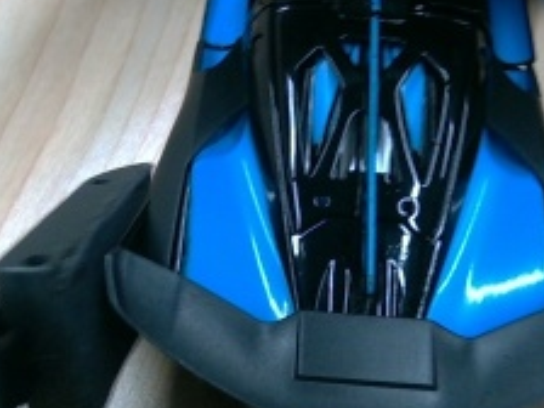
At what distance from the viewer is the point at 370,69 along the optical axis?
0.082m

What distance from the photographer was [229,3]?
93 mm

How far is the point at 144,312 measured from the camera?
6.8 cm

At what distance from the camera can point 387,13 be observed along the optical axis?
0.085m

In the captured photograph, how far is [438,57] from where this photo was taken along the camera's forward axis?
0.083 metres

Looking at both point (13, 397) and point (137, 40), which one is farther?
point (137, 40)

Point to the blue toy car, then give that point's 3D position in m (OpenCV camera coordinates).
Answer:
(365,151), at (0.014, -0.008, 0.078)

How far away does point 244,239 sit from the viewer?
7.4 centimetres

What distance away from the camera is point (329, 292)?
7.0 centimetres

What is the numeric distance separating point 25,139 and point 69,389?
69 mm

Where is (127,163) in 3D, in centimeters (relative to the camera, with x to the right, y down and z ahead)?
(-3.1, -0.9, 11.6)

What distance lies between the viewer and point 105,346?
74 millimetres

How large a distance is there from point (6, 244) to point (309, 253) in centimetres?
6.8

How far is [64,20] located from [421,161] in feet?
0.334

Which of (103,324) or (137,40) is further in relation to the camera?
(137,40)

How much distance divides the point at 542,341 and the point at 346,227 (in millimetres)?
29

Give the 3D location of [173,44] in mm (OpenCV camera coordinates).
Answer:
(-23, -38, 130)

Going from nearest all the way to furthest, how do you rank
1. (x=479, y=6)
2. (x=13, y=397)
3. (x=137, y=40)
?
(x=13, y=397) < (x=479, y=6) < (x=137, y=40)
